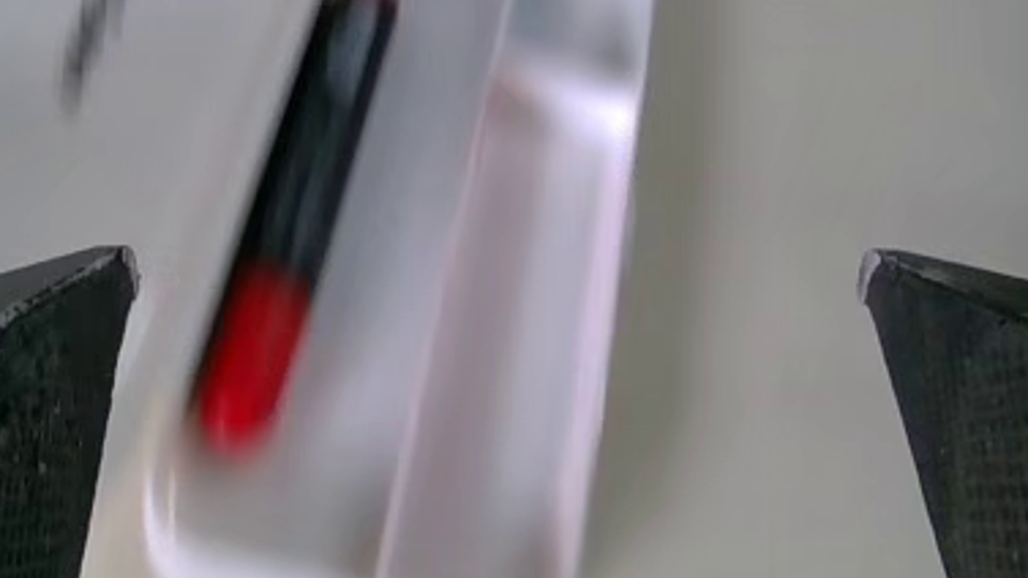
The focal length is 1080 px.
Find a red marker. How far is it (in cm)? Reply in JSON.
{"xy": [298, 200], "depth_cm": 23.9}
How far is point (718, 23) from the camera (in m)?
0.305
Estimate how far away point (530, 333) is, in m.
0.248
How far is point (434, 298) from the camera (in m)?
0.249
